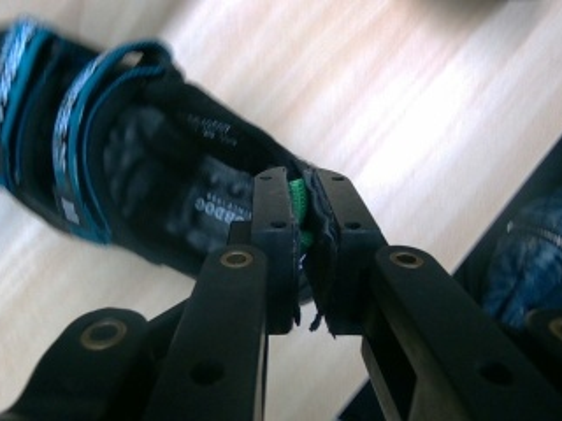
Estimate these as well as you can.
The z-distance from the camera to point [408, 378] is three inches.
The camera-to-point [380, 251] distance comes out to three inches.
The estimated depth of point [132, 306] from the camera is eight inches.
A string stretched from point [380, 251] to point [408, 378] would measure one inch.
